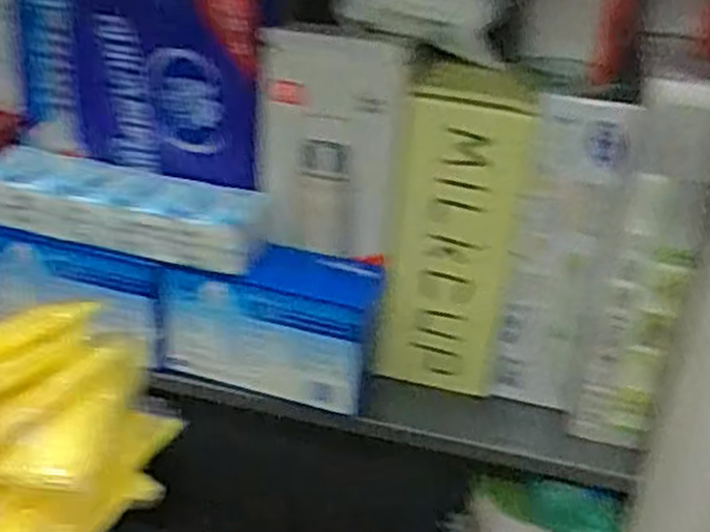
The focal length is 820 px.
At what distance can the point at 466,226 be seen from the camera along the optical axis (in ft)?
2.19

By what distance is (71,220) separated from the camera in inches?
26.84

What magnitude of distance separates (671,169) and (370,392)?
32.0 cm

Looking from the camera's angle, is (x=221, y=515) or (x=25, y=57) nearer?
(x=25, y=57)

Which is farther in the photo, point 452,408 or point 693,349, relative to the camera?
point 452,408

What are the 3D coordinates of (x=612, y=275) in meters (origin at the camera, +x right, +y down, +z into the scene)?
(0.203, 0.008, 0.643)

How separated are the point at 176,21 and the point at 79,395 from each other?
0.42 metres

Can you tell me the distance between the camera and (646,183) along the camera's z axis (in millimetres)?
587

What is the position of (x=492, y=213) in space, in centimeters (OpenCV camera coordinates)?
(11.1, -4.2, 65.7)

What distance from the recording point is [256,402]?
28.58 inches

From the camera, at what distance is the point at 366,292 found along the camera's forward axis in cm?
68.0

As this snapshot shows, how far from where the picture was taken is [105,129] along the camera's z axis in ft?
2.36

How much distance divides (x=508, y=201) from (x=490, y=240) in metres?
0.04

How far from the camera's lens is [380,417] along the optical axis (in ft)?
2.27

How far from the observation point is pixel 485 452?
69.5 centimetres

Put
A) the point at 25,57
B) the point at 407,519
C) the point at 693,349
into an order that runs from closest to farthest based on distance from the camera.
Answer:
the point at 693,349 → the point at 25,57 → the point at 407,519

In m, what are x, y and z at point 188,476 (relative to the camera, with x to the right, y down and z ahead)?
(-0.205, 0.259, 1.005)

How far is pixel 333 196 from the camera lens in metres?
0.69

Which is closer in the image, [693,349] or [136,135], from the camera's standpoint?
[693,349]

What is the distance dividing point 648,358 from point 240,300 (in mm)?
336

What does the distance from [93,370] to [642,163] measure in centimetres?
43.8

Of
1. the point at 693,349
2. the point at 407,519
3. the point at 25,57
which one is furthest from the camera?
the point at 407,519

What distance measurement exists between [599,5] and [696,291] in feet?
0.75
